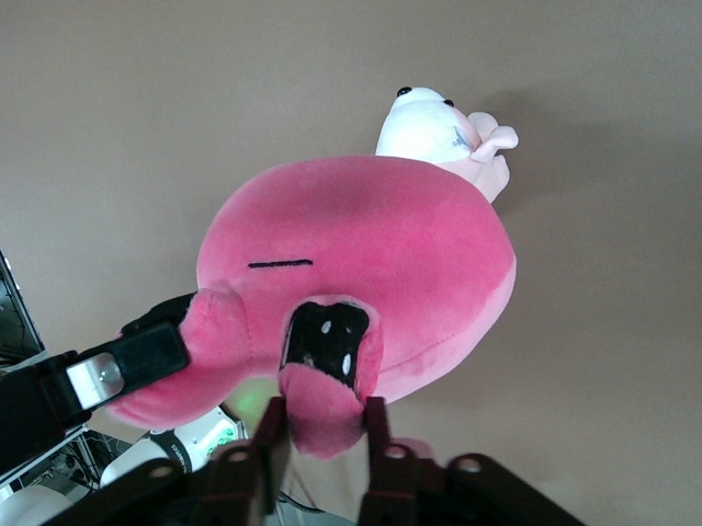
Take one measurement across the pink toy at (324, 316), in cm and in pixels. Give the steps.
True size: about 12.1 cm
Endpoints: (201, 249), (437, 378)
Size in the image = sqrt((437 - 201)^2 + (378 - 249)^2) = 269 px
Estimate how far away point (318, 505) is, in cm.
91.1
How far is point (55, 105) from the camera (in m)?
0.84
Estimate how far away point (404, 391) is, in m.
0.19
